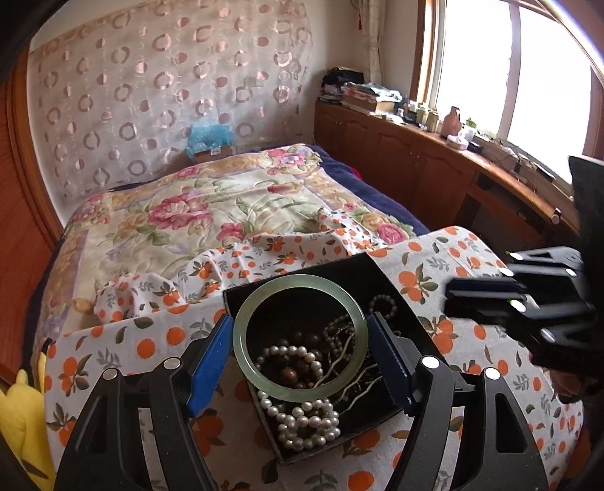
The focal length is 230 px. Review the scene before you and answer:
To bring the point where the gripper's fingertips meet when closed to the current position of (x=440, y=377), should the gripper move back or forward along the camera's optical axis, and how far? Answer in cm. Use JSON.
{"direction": "back", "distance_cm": 7.0}

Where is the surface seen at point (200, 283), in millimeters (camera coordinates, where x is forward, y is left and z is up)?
(549, 257, -66)

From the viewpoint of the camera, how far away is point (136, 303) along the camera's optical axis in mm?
411

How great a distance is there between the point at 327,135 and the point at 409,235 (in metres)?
1.469

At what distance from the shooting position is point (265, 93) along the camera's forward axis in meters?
1.526

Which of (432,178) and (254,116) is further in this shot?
(254,116)

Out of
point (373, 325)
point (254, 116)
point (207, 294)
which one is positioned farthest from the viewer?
point (254, 116)

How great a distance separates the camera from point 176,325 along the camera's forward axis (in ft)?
0.640

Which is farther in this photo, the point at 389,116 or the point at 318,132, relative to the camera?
the point at 318,132

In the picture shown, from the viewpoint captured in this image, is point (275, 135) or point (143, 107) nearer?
point (143, 107)

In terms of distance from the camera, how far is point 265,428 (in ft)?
0.334

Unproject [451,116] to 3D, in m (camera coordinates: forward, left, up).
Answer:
(1.038, -0.947, 0.884)

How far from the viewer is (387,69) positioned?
1.383 metres

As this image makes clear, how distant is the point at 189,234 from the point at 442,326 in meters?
0.753

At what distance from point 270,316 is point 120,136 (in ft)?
6.187

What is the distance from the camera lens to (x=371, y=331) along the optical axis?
0.347 ft

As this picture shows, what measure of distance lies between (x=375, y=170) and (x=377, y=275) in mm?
1566

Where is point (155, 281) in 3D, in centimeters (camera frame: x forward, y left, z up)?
(45.6, 33.6, -5.6)

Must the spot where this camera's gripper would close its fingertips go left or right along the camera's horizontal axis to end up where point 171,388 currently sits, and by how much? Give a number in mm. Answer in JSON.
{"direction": "left", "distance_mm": 41}

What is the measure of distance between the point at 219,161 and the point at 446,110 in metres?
1.699

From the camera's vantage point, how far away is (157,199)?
2.921 ft

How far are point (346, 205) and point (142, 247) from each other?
778 mm

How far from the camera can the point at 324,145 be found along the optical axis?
1941 mm

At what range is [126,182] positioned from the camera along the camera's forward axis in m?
1.408

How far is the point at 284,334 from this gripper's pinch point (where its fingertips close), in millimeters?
65

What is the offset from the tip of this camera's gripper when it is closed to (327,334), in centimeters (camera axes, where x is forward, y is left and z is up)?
(5.9, -2.2, -3.1)

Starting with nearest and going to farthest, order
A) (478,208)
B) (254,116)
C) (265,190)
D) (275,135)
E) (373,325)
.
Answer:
(373,325) → (265,190) → (478,208) → (254,116) → (275,135)
